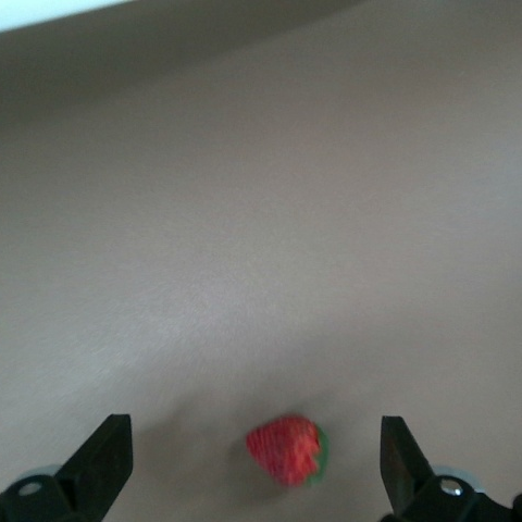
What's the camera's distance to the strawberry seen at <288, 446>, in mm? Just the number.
203
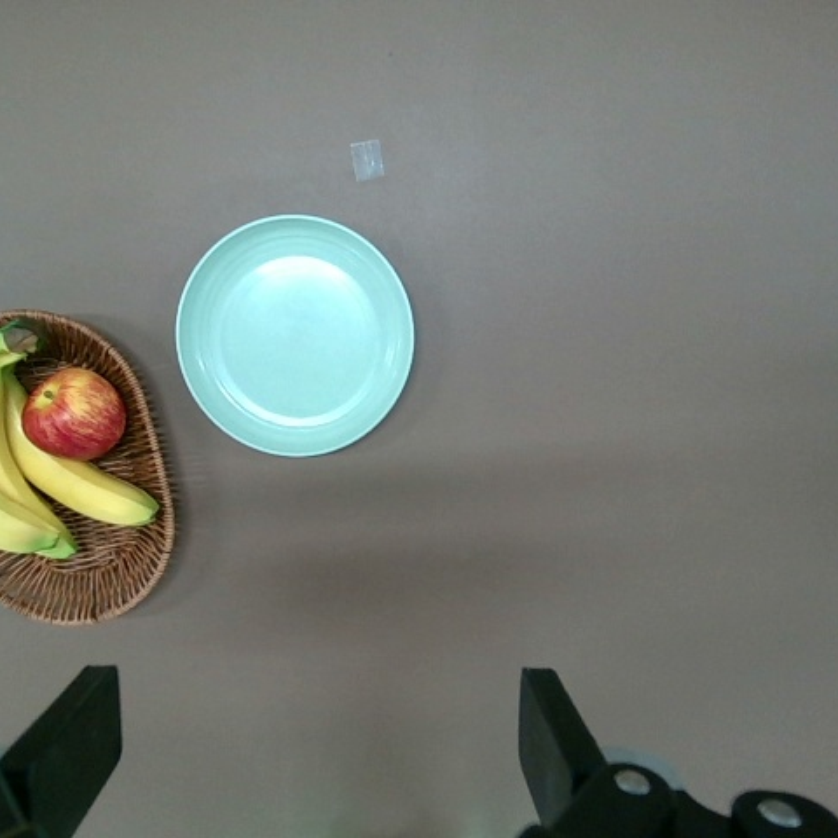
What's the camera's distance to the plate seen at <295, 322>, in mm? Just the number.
576
